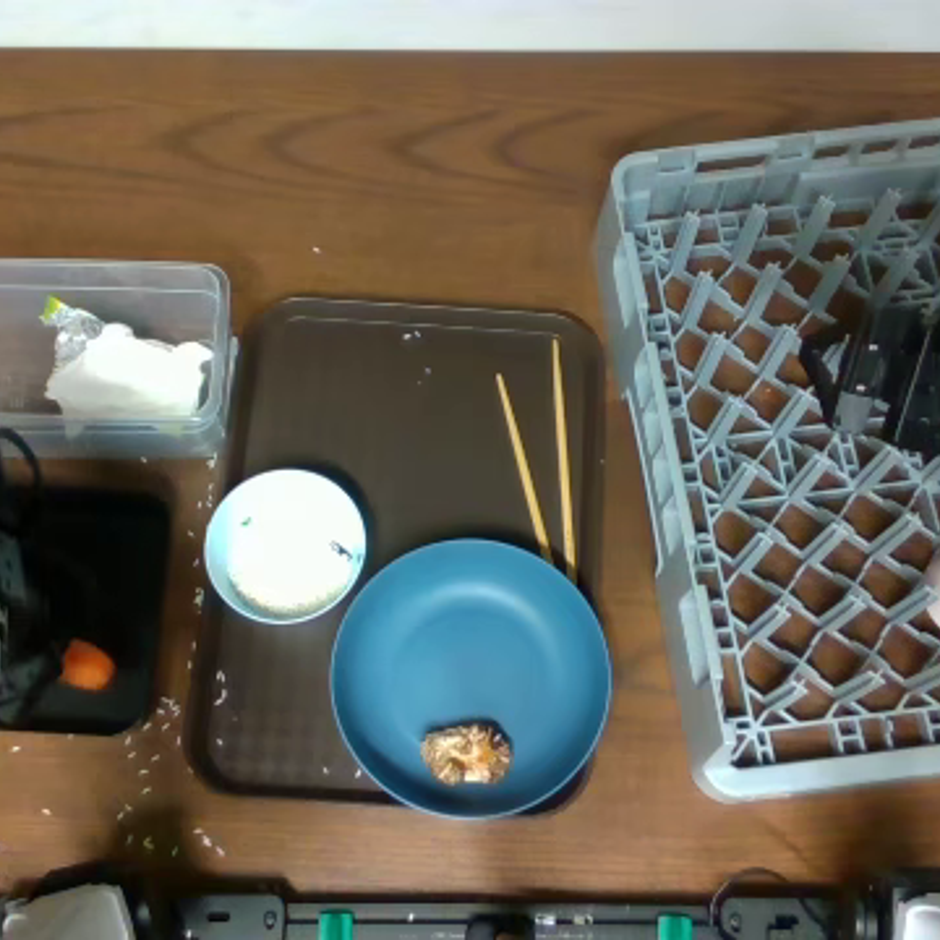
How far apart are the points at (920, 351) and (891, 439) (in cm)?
4.6
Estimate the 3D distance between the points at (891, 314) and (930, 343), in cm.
2.5
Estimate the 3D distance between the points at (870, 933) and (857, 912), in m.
0.013
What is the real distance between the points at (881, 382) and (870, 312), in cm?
3.7
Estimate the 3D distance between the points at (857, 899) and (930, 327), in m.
0.354
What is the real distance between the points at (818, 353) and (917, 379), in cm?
8.5
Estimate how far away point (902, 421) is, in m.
0.592
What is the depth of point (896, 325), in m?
0.599
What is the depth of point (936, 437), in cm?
59.9
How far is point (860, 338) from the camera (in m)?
0.600
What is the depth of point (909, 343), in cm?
59.2
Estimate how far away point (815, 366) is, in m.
0.660
